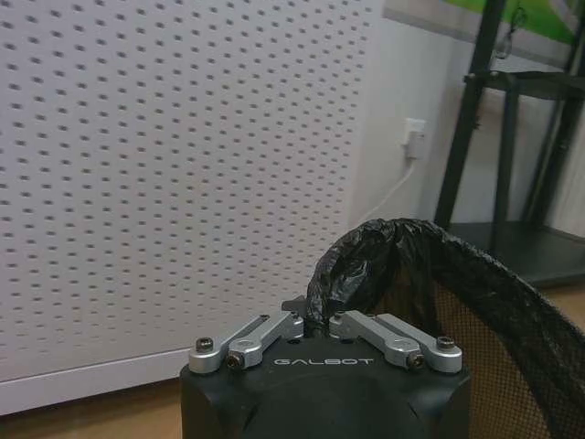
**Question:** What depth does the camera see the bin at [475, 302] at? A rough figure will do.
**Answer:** 29 centimetres from the camera.

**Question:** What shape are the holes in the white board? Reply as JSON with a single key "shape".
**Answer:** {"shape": "round"}

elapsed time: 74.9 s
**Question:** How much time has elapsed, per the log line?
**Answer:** The elapsed time is 74.9 s.

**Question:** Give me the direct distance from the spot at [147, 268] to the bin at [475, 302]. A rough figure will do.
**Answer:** About 33 centimetres, straight-line.

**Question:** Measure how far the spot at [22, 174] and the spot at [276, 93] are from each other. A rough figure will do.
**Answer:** Around 26 centimetres, point to point.

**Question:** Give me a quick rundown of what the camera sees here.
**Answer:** A black gripper with silver linkages is at the bottom of the view, next to a mesh bin with a black plastic liner. Behind them is a white perforated panel against a pale wall. A dark-framed stand or rack is on the right.

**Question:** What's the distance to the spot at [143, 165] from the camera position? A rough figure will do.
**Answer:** It's about 37 centimetres away.

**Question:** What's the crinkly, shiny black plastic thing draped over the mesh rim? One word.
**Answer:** Bag

